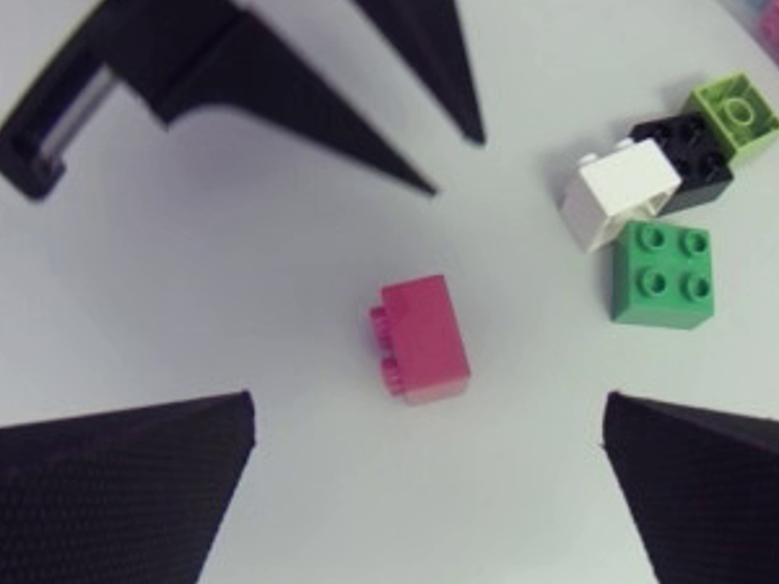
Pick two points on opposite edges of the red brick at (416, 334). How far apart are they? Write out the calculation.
Actual span ≈ 3.5 cm
Edge pixels: (403, 281), (432, 399)
Apparent span = sqrt((432 - 403)^2 + (399 - 281)^2) = 122 px
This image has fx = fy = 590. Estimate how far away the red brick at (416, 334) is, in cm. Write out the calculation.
Distance = focal length * actual span / apparent span = 590 * 3.5 / 122 = 16.9 cm
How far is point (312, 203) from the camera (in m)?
0.22
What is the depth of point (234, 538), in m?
0.17
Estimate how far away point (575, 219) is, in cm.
20.4
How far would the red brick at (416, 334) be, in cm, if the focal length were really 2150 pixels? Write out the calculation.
Distance = focal length * actual span / apparent span = 2150 * 3.5 / 122 = 61.7 cm
